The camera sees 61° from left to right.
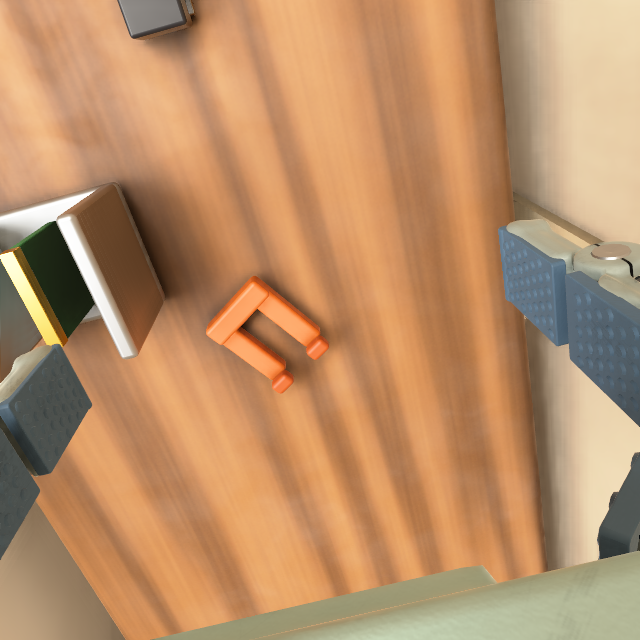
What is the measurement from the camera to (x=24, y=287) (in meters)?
0.276

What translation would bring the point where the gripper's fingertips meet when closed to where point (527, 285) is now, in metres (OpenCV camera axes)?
(0.068, -0.010, -0.021)

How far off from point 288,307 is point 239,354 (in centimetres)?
4.7

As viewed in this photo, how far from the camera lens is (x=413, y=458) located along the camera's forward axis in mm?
427

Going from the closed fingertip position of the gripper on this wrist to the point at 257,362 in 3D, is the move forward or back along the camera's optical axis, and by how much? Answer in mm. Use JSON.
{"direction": "forward", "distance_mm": 197}

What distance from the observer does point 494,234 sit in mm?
352

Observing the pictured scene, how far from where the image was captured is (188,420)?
39.8 cm

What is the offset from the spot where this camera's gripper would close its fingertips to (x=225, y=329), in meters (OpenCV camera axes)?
(-0.050, 0.006, 0.182)

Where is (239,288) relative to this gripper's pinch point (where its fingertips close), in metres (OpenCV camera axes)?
(-0.042, -0.021, 0.186)

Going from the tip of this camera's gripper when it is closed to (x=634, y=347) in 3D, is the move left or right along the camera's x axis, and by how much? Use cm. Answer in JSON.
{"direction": "right", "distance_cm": 7.1}

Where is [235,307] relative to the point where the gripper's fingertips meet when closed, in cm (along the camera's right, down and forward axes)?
(-4.3, -0.8, 17.5)

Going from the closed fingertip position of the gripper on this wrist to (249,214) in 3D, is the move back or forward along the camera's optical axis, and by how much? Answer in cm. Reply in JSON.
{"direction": "forward", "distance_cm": 16.6}

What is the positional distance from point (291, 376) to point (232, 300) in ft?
0.214

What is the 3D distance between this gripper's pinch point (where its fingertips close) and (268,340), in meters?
0.206

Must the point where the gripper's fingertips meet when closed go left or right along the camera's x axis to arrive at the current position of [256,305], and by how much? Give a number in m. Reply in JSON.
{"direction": "left", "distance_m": 0.030}

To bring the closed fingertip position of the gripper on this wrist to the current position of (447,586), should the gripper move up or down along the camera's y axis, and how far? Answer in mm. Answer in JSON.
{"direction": "down", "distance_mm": 25}

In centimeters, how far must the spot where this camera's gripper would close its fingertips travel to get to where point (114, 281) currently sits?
14.4

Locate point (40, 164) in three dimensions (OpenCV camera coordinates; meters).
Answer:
(-0.163, -0.091, 0.315)

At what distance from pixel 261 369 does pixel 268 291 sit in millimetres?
58

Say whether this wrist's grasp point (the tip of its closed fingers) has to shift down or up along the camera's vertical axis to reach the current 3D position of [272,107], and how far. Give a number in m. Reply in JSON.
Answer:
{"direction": "up", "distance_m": 0.122}
